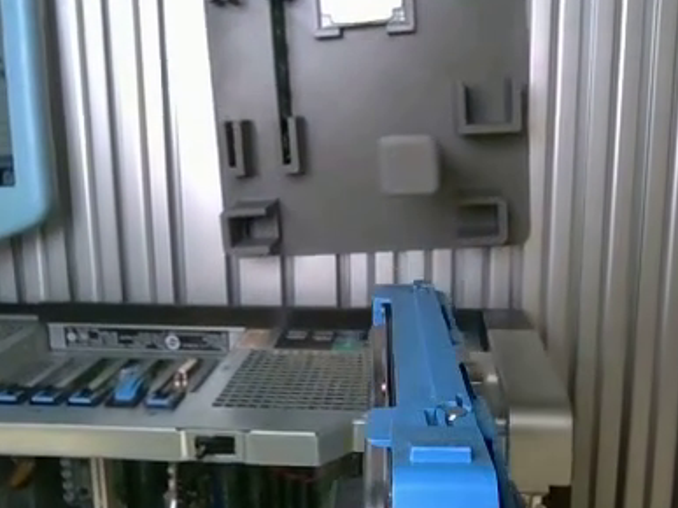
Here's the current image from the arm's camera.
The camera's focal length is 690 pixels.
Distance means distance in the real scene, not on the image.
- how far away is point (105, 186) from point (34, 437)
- approx 20.1 centimetres
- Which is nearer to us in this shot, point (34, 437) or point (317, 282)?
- Point (34, 437), it seems.
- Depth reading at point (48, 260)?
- Point (48, 260) sits about 50.5 centimetres away.
